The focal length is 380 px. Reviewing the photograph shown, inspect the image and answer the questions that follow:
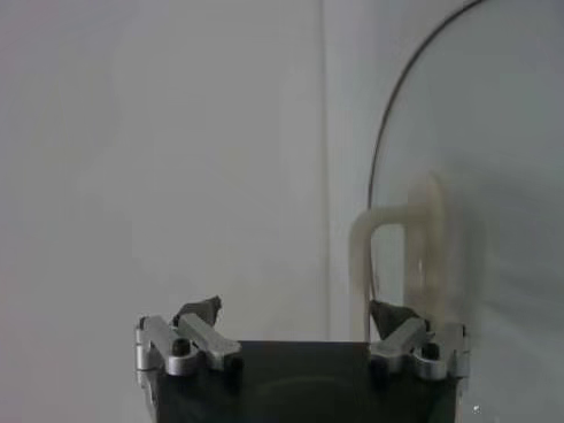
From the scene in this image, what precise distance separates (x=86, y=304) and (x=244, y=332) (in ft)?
0.704

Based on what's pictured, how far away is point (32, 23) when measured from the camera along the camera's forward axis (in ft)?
1.352

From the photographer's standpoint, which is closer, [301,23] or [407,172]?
[407,172]

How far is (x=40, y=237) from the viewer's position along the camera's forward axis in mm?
467

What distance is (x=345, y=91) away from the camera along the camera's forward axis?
0.393 meters

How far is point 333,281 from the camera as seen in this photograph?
0.506 m

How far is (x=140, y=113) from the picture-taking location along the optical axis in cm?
45.2

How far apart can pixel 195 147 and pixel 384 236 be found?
10.44 inches

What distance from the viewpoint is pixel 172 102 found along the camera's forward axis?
454 millimetres

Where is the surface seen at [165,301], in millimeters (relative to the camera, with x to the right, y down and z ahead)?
(-158, 122, 511)

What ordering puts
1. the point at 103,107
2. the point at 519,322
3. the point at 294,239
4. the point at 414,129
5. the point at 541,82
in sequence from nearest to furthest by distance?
the point at 541,82 → the point at 519,322 → the point at 414,129 → the point at 103,107 → the point at 294,239

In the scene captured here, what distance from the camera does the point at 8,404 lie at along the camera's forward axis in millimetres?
512

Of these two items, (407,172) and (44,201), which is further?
(44,201)

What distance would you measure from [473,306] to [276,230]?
322mm

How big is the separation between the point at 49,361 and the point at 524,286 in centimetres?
56.8

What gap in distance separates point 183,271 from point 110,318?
4.63 inches

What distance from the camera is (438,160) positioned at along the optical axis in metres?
0.233

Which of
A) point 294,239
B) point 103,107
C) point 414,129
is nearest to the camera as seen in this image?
point 414,129

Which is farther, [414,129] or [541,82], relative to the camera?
[414,129]

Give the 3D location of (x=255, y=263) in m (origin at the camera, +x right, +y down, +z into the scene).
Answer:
(-0.036, 0.071, 0.516)

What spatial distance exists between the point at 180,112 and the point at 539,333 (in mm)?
414

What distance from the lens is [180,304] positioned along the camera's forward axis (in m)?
0.515

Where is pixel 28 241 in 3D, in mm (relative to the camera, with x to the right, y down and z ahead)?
(-317, 38, 466)
